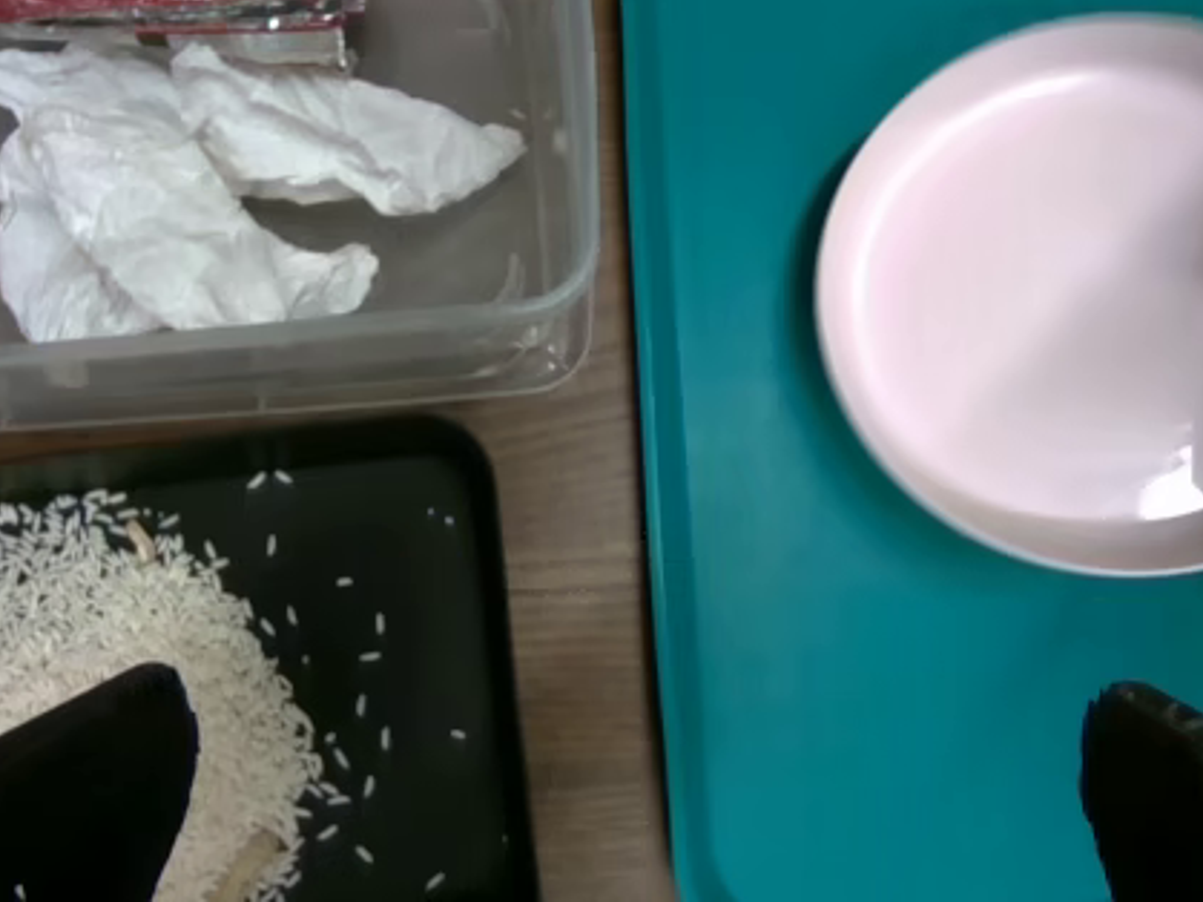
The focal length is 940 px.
<question>what is distance of the black tray to the camera</question>
<answer>12.7 inches.</answer>
<question>what is distance of the white tissue seen at (x=311, y=136) to the camera</question>
<answer>11.7 inches.</answer>
<question>what is distance between the white tissue seen at (x=311, y=136) and the black tray seen at (x=383, y=518)</question>
<answer>5.1 inches.</answer>
<question>Please tell me how long the white tissue seen at (x=311, y=136) is.</question>
<answer>3.9 inches.</answer>
